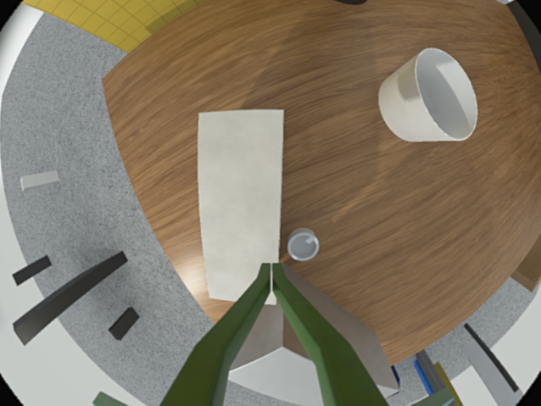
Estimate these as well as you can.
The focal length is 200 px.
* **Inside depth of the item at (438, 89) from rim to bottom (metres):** 0.09 meters
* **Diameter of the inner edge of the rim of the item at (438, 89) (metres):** 0.11 meters
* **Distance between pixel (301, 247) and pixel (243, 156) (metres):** 0.16 meters
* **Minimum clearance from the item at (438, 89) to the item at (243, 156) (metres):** 0.14 meters
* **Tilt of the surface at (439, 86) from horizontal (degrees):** 89 degrees
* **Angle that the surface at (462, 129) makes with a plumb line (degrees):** 1 degree
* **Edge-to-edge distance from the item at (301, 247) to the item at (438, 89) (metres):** 0.18 meters
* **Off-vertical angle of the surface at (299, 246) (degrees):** 90 degrees
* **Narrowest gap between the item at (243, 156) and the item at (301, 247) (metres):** 0.01 meters
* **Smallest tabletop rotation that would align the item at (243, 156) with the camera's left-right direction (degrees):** 89 degrees
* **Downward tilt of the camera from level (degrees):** 77 degrees
